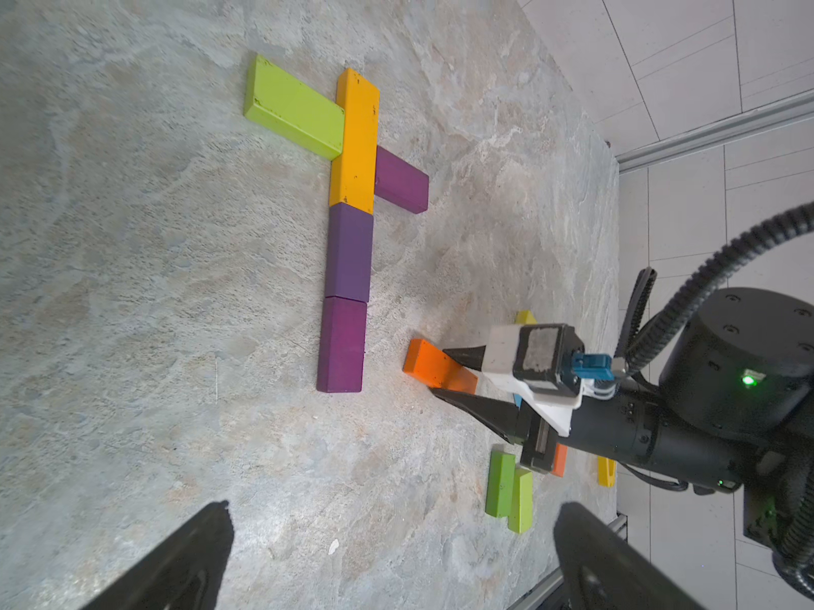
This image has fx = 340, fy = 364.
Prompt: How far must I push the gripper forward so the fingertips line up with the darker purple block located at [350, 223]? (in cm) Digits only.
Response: 17.2

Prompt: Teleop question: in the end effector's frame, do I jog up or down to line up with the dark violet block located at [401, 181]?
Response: up

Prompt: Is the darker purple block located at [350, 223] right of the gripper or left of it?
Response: left

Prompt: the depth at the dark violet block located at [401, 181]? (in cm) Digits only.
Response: 26.6

